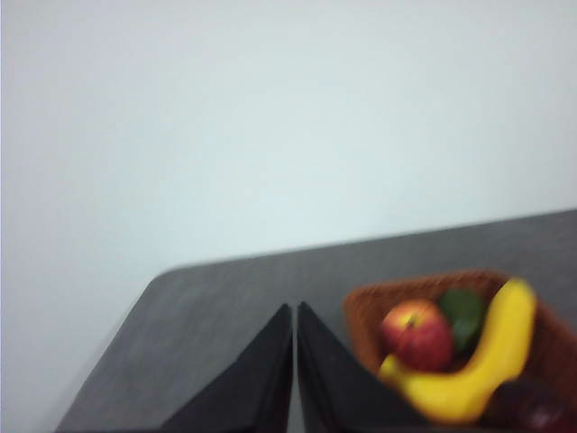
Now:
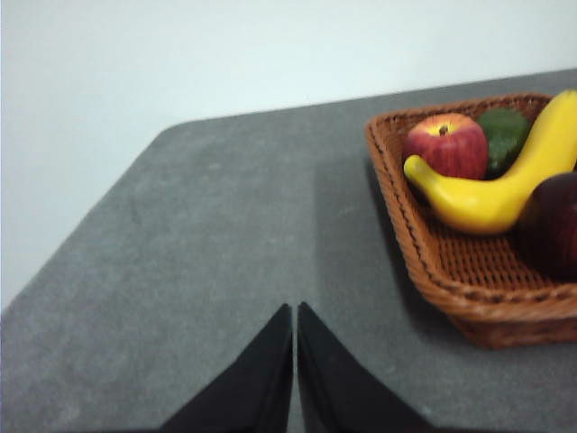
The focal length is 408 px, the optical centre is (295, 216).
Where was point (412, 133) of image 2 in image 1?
[385, 322]
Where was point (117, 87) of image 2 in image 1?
[113, 239]
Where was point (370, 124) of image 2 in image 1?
[349, 297]
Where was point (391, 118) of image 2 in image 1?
[368, 292]
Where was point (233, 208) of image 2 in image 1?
hidden
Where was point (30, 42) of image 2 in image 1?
[34, 202]
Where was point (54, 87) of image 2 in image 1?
[53, 240]
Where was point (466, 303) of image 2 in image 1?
out of view
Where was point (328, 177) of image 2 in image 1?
hidden
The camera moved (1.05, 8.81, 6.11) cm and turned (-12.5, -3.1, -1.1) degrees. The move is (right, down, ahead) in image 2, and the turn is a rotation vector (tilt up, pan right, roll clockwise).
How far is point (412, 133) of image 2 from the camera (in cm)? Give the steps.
In image 1: (385, 322)
Lens distortion: small
Corrected for the turn = (385, 322) rotated by (12.5, 3.1, 1.1) degrees = (404, 233)
Parallax in y = 233 - 133 = 100 px
Pixels from centre = 233 - 216 = 17 px
Depth = (focal length × move down - pixels from centre × move ahead) / parallax = (408 × 8.81 - 17 × 6.11) / 100 = (3594.48 - 103.87) / 100 = 3490.61 / 100 = 34.9 cm
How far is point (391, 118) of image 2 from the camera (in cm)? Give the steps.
In image 1: (368, 292)
Lens distortion: small
Corrected for the turn = (368, 292) rotated by (12.5, 3.1, 1.1) degrees = (389, 204)
Parallax in y = 204 - 118 = 86 px
Pixels from centre = 204 - 216 = -12 px
Depth = (focal length × move down - pixels from centre × move ahead) / parallax = (408 × 8.81 - (-12) × 6.11) / 86 = (3594.48 - (-73.32)) / 86 = 3667.8 / 86 = 42.6 cm
